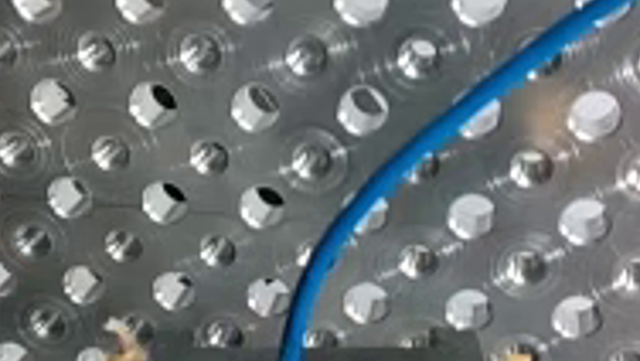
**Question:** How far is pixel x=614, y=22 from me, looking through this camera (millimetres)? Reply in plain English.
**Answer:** Pixel x=614, y=22 has a depth from the camera of 172 millimetres.

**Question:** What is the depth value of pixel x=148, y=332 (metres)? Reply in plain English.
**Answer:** Relative to the camera, pixel x=148, y=332 sits at a depth of 0.216 metres.

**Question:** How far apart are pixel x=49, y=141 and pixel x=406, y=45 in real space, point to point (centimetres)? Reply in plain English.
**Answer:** The direct distance between pixel x=49, y=141 and pixel x=406, y=45 works out to 7.3 centimetres.

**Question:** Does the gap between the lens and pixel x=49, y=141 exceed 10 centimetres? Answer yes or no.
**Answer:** Yes

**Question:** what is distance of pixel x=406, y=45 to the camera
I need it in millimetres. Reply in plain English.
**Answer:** Measured from the camera, pixel x=406, y=45 is 180 millimetres away.

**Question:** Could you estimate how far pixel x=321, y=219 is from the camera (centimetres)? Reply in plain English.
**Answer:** Pixel x=321, y=219 appears at a camera distance of 19.6 centimetres.

